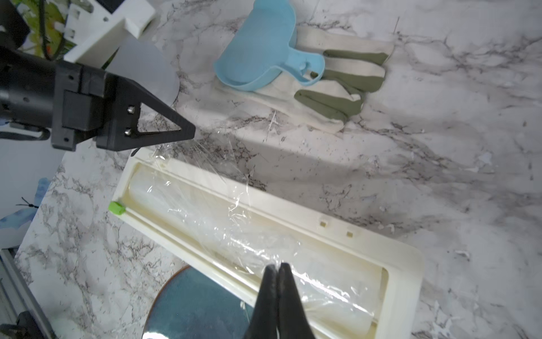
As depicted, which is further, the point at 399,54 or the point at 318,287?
the point at 399,54

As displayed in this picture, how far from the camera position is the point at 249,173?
0.280 metres

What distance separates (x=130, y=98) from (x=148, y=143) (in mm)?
40

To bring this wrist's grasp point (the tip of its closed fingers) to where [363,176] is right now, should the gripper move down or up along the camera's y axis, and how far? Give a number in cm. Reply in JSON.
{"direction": "up", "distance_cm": 4.1}

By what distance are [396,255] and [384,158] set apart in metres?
0.118

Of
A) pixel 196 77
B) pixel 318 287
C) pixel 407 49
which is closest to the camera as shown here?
pixel 318 287

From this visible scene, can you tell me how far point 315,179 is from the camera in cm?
24.5

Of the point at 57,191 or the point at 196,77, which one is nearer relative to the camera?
the point at 196,77

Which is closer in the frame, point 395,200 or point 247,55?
point 395,200

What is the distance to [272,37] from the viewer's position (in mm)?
305

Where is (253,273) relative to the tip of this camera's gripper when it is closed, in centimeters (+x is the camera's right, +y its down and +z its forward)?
(-1.8, 4.3, 8.5)

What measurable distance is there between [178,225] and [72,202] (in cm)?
38.1

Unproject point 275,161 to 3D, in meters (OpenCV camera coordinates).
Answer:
(0.005, -0.009, 0.270)

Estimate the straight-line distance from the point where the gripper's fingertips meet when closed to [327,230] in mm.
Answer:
76

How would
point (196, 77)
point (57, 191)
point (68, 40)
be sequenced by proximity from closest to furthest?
1. point (68, 40)
2. point (196, 77)
3. point (57, 191)

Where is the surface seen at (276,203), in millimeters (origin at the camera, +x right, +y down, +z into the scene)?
(4, 31, 178)

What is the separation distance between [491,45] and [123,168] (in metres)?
0.584

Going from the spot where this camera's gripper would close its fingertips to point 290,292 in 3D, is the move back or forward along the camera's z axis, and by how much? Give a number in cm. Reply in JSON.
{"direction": "back", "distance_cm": 2.1}

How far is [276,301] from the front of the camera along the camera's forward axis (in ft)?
0.236

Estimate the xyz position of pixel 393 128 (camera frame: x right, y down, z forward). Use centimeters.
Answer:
(14.5, -4.4, 22.7)

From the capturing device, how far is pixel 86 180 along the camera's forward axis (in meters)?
0.415

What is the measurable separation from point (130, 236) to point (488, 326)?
1.544 feet

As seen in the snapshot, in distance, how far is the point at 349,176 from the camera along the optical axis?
0.760 feet

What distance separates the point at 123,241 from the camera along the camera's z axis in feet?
1.112

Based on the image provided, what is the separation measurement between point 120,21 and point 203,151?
0.592 ft

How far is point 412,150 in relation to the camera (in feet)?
0.707

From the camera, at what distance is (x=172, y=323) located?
0.816ft
